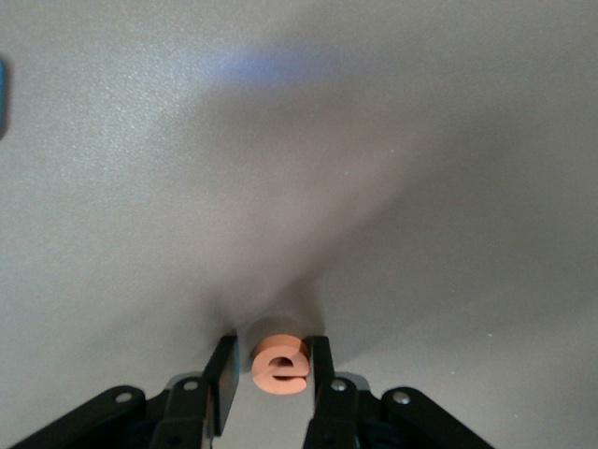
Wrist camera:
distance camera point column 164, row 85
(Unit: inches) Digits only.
4.8

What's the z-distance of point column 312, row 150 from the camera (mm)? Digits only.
131

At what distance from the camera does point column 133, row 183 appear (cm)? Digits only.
13.2

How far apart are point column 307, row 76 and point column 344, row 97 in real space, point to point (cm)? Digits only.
1.5

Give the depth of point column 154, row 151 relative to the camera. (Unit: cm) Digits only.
12.9

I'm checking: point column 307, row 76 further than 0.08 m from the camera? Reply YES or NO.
YES.

